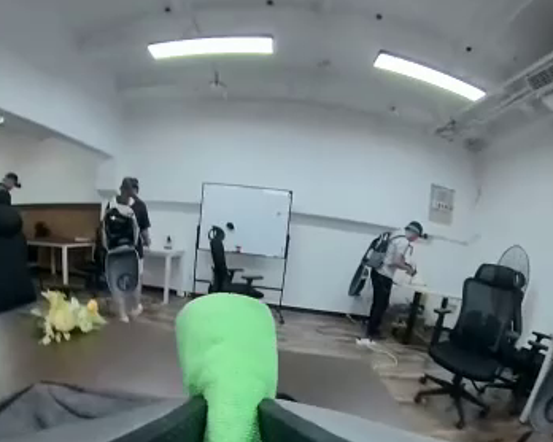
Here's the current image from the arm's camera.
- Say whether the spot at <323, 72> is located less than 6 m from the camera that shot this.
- yes
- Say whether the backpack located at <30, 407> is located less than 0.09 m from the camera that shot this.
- no
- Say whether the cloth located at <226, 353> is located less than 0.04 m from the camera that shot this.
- no
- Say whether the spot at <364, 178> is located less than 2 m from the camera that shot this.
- no
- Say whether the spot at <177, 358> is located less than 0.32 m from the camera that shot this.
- no
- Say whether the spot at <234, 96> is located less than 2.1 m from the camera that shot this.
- no
